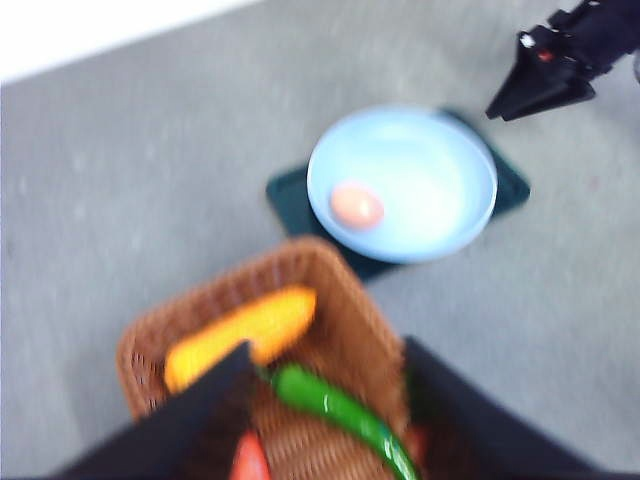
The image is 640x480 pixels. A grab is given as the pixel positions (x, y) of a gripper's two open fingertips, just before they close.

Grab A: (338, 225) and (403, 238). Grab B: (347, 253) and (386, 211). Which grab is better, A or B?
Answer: B

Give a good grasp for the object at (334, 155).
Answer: [[355, 256], [384, 208]]

